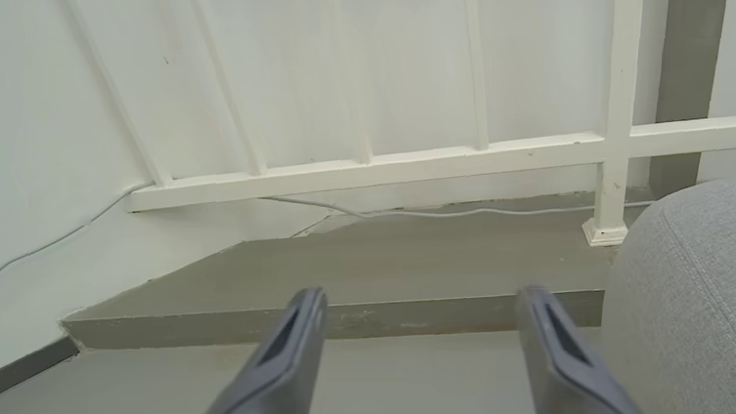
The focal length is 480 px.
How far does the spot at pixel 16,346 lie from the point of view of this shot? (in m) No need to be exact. 0.88 metres
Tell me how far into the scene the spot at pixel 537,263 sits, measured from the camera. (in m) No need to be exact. 0.77 metres
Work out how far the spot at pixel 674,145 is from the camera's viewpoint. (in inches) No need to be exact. 27 inches
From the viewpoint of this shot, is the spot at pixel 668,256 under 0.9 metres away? yes
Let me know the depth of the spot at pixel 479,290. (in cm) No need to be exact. 74 centimetres
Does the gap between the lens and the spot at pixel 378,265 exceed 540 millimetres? yes
